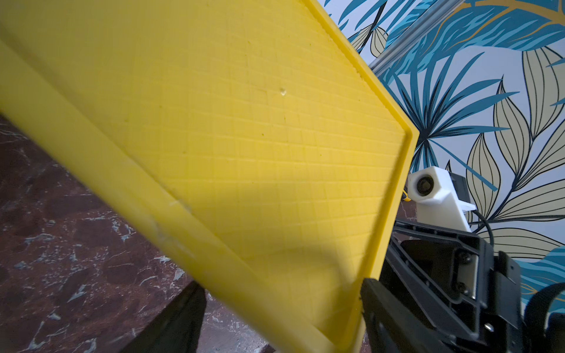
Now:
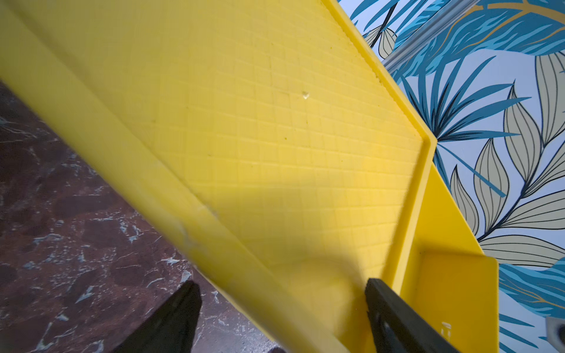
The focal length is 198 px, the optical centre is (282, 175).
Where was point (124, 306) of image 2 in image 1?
[116, 304]
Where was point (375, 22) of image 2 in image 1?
[366, 21]
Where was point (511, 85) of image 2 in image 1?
[500, 80]
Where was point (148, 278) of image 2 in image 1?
[140, 276]
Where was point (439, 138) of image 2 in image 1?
[431, 135]
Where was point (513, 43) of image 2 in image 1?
[500, 39]
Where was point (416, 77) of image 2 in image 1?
[408, 74]
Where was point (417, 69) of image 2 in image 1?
[409, 67]
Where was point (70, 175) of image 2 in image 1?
[61, 175]
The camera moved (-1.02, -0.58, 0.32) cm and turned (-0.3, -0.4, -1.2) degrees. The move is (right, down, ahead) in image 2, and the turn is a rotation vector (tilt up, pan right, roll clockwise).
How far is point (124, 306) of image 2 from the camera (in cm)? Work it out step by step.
Same point in image 1: (116, 304)
Lens distortion: small, but non-square pixels can throw off triangulation
Depth by eye ≈ 21.6 cm
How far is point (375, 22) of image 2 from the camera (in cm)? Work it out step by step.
Same point in image 1: (366, 21)
Lens distortion: small, but non-square pixels can throw off triangulation
Depth by eye ≈ 49.6 cm
